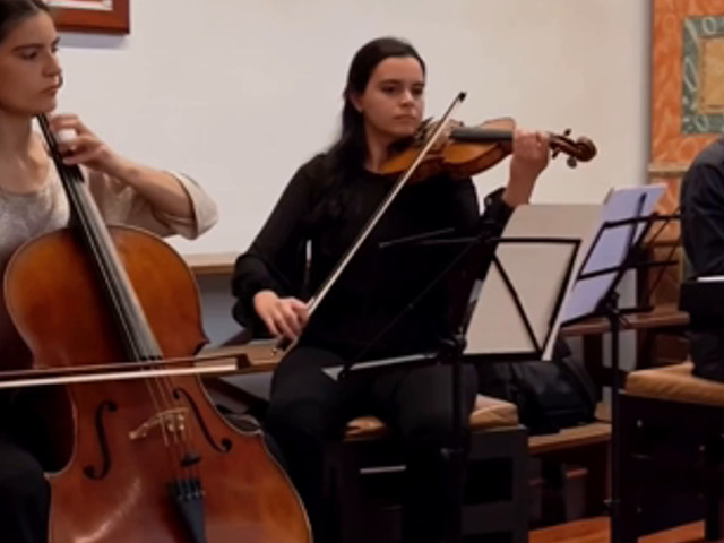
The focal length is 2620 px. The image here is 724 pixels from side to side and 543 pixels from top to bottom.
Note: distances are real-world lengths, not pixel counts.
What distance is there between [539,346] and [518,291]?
14 cm

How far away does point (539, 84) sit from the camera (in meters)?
7.50

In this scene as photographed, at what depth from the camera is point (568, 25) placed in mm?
7624

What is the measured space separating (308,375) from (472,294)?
0.55m

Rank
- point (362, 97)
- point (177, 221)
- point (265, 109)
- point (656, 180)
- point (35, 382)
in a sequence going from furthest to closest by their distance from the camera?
point (656, 180), point (265, 109), point (362, 97), point (177, 221), point (35, 382)

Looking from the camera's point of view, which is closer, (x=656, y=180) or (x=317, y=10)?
(x=317, y=10)

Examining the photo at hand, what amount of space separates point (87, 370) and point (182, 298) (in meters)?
0.36

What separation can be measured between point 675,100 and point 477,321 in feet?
12.7

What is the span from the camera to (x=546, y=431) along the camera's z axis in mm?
6325

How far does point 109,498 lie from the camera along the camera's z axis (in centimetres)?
338

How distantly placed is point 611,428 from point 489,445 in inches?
54.9

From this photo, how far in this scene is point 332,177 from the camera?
496 centimetres

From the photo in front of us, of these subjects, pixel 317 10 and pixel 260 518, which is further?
pixel 317 10

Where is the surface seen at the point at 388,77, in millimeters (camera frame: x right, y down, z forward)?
(50, -366, 4933)

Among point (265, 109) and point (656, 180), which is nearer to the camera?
point (265, 109)

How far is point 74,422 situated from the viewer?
340cm

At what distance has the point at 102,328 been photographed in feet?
11.8

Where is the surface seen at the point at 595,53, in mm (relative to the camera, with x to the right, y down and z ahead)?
(695, -648, 7784)

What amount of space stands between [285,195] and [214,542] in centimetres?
155

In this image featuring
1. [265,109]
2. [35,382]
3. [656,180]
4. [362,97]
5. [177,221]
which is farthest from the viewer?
[656,180]

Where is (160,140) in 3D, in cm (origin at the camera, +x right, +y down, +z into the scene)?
(-46, -30, 601)

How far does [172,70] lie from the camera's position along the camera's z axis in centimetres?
603

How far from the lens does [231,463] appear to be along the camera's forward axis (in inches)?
141
